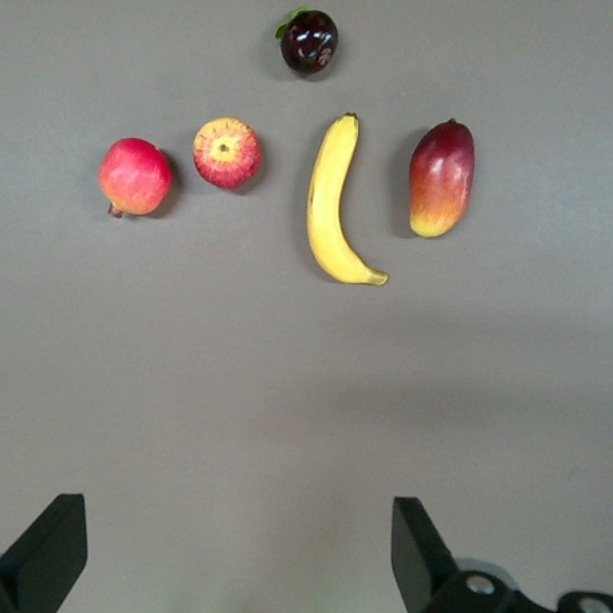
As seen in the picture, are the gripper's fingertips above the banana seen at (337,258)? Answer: No.
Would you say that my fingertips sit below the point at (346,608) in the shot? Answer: No.
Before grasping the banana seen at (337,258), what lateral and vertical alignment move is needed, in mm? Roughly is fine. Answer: Move 83 mm right and 103 mm up.
